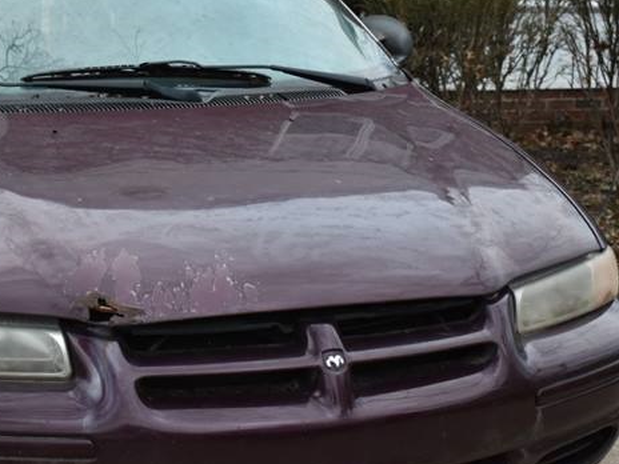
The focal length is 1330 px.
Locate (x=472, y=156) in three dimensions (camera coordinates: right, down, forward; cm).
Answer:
(38, -18, 315)

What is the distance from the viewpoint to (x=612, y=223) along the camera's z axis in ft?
22.1

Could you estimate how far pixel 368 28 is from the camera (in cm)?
413

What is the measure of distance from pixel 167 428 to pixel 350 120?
3.83 feet

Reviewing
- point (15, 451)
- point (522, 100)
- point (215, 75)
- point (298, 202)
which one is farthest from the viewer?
point (522, 100)

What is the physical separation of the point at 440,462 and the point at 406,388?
17 cm

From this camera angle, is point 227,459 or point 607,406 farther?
point 607,406

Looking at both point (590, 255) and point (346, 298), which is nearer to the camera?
point (346, 298)

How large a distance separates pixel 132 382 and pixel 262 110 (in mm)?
1091

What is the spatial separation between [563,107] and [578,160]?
165 centimetres

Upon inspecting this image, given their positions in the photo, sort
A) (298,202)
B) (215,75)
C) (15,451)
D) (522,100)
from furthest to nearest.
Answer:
(522,100) → (215,75) → (298,202) → (15,451)

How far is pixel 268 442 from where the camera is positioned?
237 centimetres

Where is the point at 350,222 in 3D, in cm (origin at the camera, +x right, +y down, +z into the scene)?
(8, -2, 269)

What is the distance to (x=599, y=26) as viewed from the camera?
25.0ft

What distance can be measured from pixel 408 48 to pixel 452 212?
148 centimetres

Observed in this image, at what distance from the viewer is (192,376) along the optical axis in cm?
238

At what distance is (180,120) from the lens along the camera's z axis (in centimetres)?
311

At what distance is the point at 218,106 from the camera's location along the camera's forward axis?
3241 millimetres

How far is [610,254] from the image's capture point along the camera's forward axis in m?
3.05

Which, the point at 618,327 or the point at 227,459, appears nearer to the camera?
the point at 227,459

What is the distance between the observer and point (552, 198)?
3.06 m

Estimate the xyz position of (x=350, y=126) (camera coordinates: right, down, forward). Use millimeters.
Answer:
(97, -255, 3204)

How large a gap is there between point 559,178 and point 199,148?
17.3 ft
